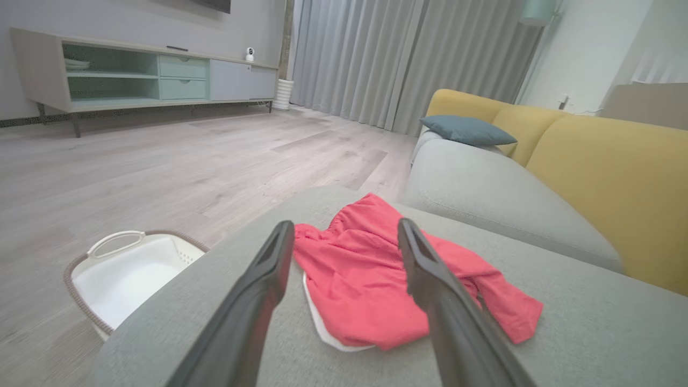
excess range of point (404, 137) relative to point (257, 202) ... 231 cm
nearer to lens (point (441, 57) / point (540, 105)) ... Point (540, 105)
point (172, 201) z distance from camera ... 105 cm
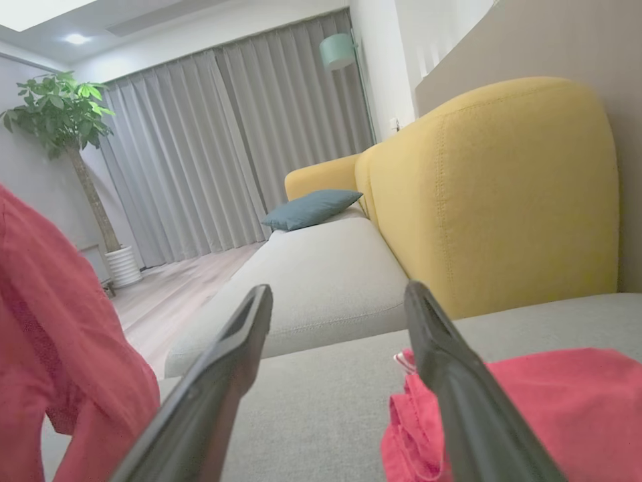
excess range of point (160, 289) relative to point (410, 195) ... 219 cm
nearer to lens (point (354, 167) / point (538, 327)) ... Point (538, 327)
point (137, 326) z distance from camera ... 199 cm
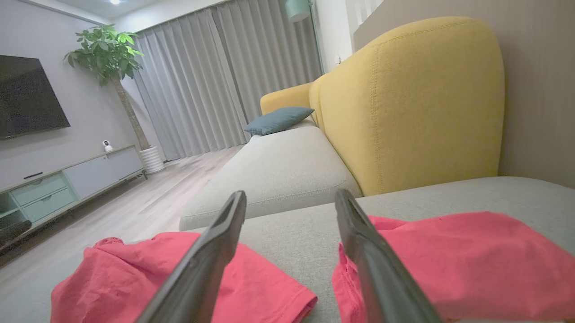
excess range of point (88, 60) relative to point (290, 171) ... 195 cm
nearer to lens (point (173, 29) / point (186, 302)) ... Point (186, 302)
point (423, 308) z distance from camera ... 6 cm
